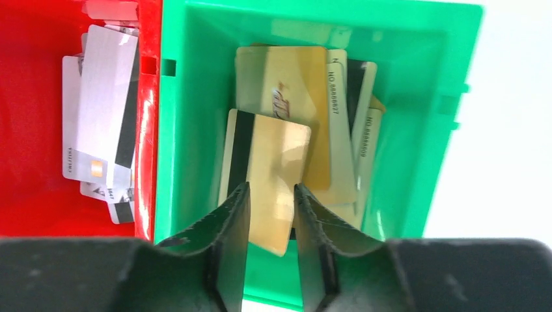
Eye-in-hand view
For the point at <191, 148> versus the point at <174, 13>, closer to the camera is the point at <174, 13>.
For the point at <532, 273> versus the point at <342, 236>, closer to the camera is the point at <532, 273>.
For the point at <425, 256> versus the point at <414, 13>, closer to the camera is the point at <425, 256>.
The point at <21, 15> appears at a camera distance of 6.3 inches.
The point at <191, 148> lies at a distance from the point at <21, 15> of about 5.2 inches.
